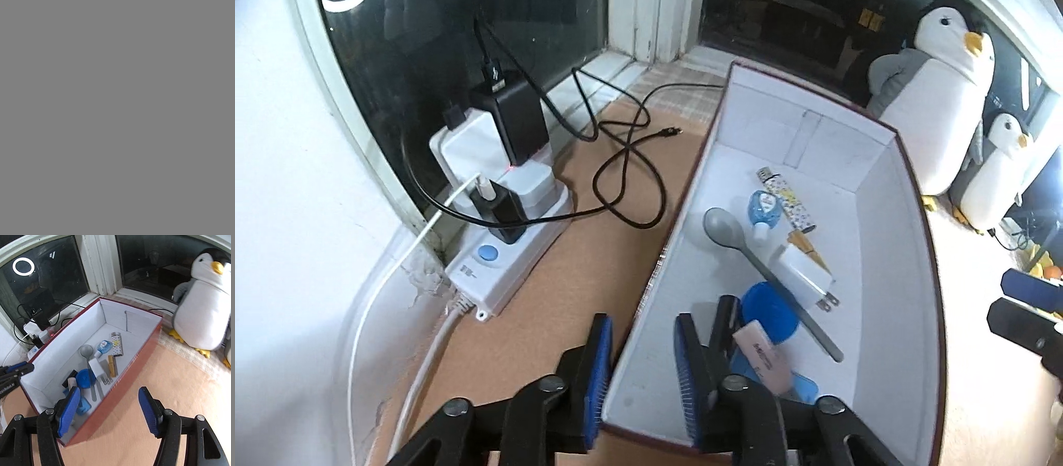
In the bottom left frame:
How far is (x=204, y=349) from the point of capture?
0.273m

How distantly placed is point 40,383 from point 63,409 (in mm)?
249

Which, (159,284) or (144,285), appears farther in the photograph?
(144,285)

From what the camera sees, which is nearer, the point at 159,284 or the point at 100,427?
the point at 100,427

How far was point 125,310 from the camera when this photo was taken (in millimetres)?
296

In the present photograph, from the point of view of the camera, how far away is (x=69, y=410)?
79 millimetres

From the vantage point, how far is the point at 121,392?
0.212 m

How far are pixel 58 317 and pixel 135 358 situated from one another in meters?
0.352

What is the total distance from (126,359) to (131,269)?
38.7cm

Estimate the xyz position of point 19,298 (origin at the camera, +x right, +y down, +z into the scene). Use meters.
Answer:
(-0.320, -0.186, 0.265)

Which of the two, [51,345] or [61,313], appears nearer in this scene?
[51,345]

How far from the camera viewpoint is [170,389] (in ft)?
0.802

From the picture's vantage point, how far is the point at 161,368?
279 millimetres

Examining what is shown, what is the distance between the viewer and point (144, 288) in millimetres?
444

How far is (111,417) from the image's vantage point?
0.731 ft

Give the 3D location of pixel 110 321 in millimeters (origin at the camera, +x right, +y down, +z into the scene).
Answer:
(-15, -94, 370)

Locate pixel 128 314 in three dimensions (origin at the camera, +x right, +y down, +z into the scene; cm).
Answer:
(3.5, -9.5, 30.0)

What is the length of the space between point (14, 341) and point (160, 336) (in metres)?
0.471

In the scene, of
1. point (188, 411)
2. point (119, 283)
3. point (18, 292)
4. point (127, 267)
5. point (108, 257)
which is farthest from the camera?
point (119, 283)

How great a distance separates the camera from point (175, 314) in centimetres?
31.0

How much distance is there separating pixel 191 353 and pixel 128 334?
0.664 ft

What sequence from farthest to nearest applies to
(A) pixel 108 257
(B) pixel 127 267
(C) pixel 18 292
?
1. (B) pixel 127 267
2. (A) pixel 108 257
3. (C) pixel 18 292

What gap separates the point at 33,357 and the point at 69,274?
0.364 m
